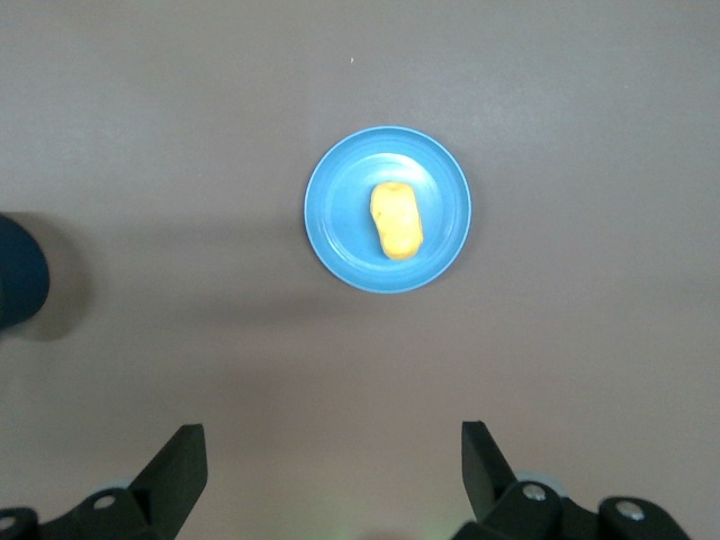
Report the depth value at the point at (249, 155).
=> Somewhere near 20.9 in.
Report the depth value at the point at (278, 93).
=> Somewhere near 20.2 in.
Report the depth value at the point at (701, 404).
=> Somewhere near 22.7 in.
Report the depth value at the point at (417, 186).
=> Somewhere near 20.7 in.
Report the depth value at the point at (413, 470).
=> Somewhere near 24.5 in.
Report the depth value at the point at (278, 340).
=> Somewhere near 23.1 in.
